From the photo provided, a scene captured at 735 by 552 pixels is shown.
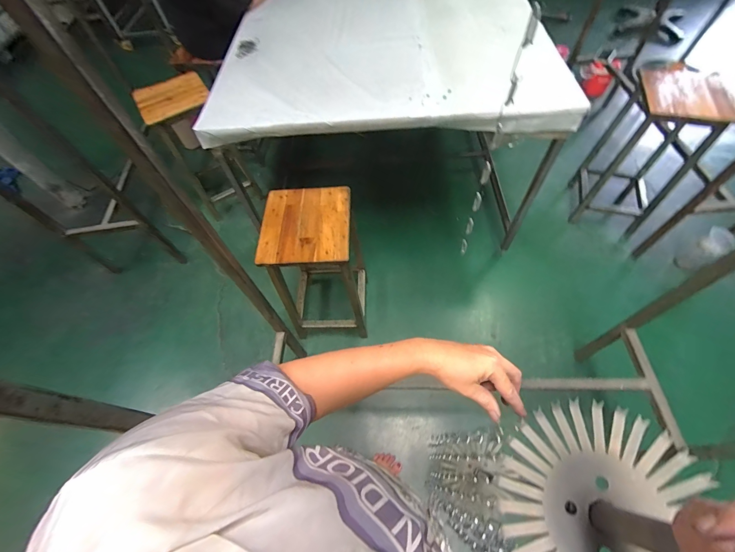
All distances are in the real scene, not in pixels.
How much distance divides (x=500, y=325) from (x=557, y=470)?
3.925 feet

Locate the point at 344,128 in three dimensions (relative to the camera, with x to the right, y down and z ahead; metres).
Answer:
(-0.074, -0.468, 1.018)

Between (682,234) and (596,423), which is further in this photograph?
(682,234)

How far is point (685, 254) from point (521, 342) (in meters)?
0.917

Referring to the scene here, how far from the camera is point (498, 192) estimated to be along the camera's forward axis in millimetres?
1591

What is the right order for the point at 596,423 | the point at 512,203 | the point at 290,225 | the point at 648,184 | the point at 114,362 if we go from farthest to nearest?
the point at 512,203
the point at 648,184
the point at 114,362
the point at 290,225
the point at 596,423

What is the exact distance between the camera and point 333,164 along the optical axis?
1.875m

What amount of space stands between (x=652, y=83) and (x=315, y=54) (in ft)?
4.550

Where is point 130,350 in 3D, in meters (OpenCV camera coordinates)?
(-1.088, 0.340, 1.474)

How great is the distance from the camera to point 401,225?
1.694 m

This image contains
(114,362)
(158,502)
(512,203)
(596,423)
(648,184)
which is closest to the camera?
(158,502)

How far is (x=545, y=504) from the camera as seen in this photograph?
0.320 metres

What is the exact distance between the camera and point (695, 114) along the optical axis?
116.3 cm

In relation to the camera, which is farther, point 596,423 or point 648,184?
point 648,184

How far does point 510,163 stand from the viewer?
188.3 cm

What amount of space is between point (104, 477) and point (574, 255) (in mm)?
1886

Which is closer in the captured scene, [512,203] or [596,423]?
[596,423]

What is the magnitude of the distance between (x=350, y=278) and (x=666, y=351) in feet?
4.919

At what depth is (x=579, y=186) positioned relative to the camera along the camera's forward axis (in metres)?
1.763

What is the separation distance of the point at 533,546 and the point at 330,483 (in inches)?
8.11

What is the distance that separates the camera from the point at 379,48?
119.1cm

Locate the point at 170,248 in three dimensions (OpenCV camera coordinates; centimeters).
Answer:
(-90.3, -12.4, 146.9)

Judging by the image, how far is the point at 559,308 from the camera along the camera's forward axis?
4.801 ft
